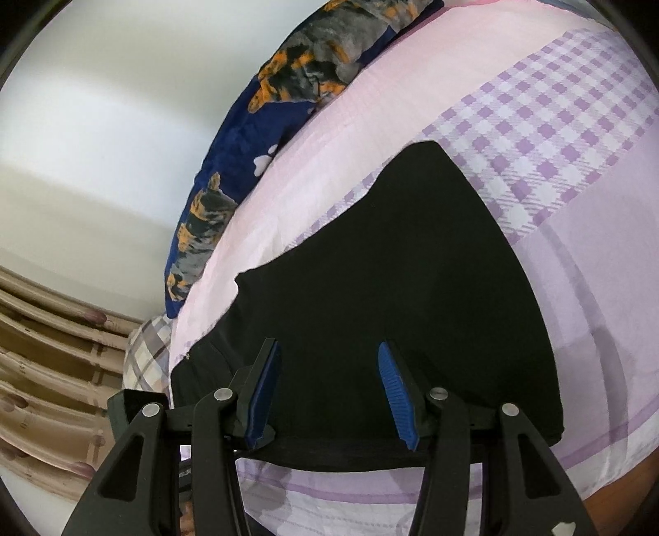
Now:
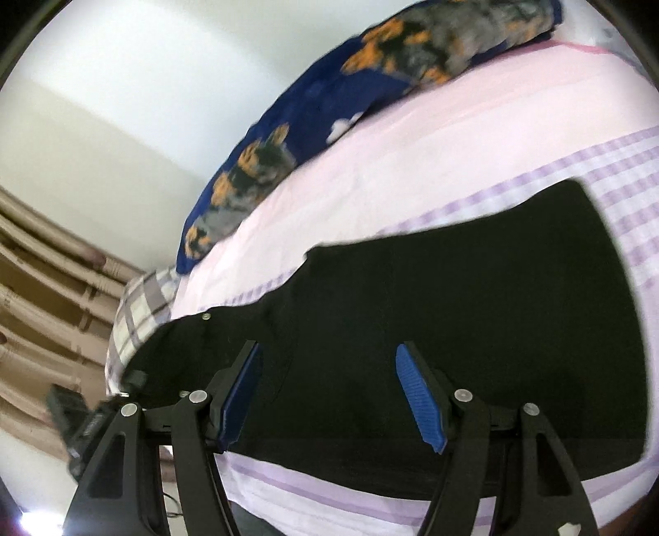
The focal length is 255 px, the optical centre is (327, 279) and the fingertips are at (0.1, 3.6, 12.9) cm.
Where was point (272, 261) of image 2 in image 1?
[227, 292]
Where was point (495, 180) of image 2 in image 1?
[368, 172]
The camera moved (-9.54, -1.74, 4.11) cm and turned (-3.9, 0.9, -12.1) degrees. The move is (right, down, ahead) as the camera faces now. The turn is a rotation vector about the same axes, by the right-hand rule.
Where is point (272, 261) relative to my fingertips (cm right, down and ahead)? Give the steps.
Match in image 1: (227, 292)
Lens distortion: too large to triangulate
Estimated depth ~ 37.5 cm
Right of the camera ~ -8.3 cm
Down from the camera ~ -2.7 cm
Offset = (right, down, depth) - fingertips = (-8.3, -2.7, 37.5) - (0.1, 3.6, 12.9) = (-8.4, -6.3, 24.6) cm
Between the fingers? no
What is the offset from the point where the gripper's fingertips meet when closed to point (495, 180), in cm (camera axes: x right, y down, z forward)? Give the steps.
Match in image 1: (368, 172)
Lens distortion: too large to triangulate
Estimated depth ~ 18.2 cm
Right of the camera ~ 15.3 cm
Down from the camera ~ -9.0 cm
Offset = (right, down, depth) - fingertips = (15.3, -9.0, 18.2) - (0.1, 3.6, 12.9) = (15.2, -12.6, 5.3) cm
Between the fingers? no
